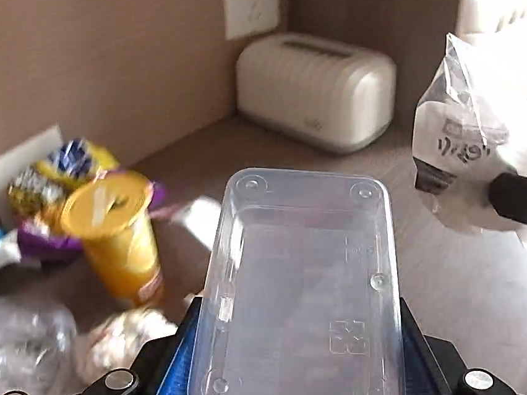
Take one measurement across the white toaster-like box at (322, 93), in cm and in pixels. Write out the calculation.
Actual span ~ 18.3 cm
Endpoints: (236, 73), (393, 111)
Apparent span = sqrt((393 - 236)**2 + (111 - 73)**2) = 162 px
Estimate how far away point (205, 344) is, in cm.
10.5
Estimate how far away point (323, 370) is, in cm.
10.2
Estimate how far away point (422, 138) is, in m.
0.152
